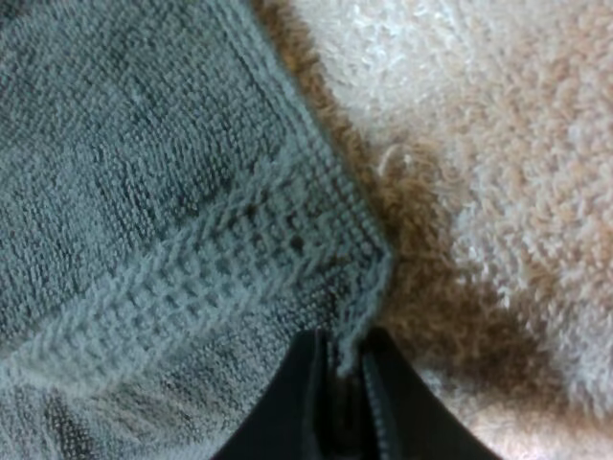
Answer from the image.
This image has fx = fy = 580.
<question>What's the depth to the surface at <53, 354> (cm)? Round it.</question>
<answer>Close to 16 cm.</answer>
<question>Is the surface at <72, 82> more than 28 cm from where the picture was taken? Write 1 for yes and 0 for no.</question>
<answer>0</answer>
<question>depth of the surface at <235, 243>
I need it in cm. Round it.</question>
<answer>I'd estimate 13 cm.</answer>
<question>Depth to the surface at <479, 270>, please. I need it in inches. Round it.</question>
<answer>The depth is 5 in.</answer>
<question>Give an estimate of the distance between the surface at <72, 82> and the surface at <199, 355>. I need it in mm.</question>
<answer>approx 72 mm</answer>
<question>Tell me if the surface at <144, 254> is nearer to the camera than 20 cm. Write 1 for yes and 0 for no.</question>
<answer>1</answer>
